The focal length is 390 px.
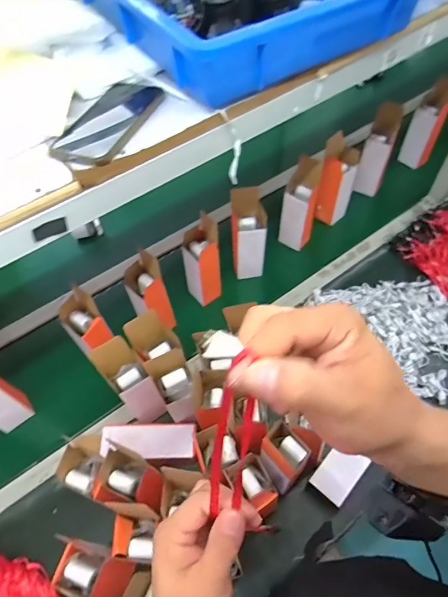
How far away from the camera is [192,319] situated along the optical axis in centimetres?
108.3

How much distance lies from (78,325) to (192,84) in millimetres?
506

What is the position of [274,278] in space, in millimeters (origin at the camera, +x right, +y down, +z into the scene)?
(142, -56, 1100)

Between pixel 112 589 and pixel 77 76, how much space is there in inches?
26.81

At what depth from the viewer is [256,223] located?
908 millimetres

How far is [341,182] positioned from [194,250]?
441 millimetres

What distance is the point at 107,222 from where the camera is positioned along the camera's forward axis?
113.8 cm

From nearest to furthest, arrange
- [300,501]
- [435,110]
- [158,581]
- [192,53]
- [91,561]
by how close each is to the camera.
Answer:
[158,581] → [192,53] → [91,561] → [300,501] → [435,110]

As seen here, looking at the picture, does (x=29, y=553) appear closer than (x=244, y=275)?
Yes

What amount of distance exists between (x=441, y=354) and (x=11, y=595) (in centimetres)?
93.1

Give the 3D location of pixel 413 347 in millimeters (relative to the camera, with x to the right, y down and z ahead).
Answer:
(407, 105, 842)

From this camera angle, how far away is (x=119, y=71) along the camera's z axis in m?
0.515

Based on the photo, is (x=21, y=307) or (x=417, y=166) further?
(x=21, y=307)

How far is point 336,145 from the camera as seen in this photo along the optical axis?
0.956 meters

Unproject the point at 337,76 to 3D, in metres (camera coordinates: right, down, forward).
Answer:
(0.158, -0.311, 0.550)

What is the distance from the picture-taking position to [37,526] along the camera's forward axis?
72.9 cm

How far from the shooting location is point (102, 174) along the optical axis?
0.438 metres

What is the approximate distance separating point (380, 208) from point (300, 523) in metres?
0.937

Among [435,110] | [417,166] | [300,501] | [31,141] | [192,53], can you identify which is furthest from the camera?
[417,166]

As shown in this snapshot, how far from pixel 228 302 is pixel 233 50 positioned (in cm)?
72.1

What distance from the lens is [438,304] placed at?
92.4 centimetres

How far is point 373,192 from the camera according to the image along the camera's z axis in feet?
3.830
